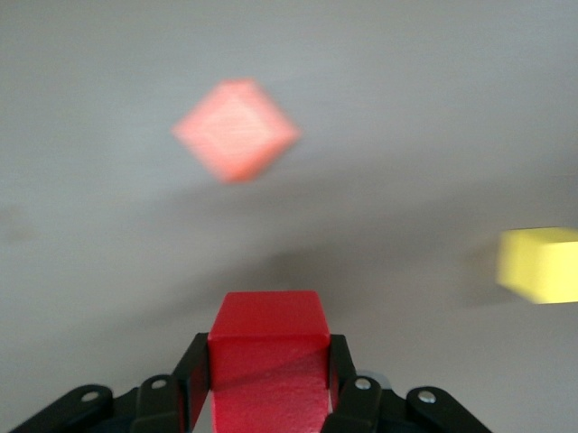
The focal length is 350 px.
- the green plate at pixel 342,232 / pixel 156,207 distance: not visible
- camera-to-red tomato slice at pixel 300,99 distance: red tomato slice not found
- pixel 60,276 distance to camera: 27.9 cm
